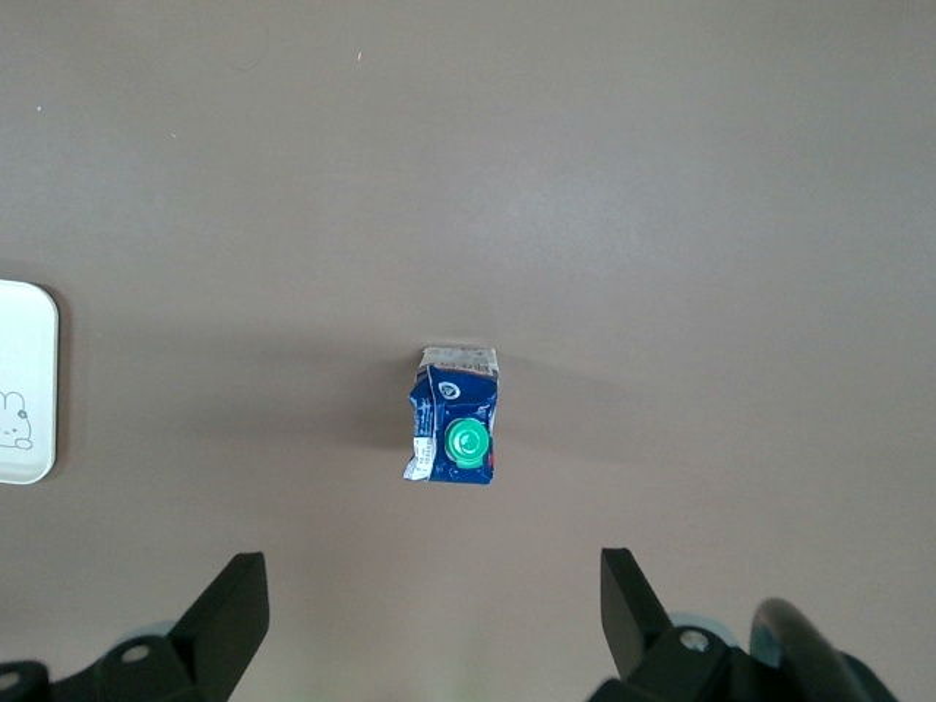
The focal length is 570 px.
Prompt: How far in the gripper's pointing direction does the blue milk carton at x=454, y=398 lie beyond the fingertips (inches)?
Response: Projected onto the approach axis, the distance from the fingertips to the blue milk carton at x=454, y=398 comes to 10.1 inches.

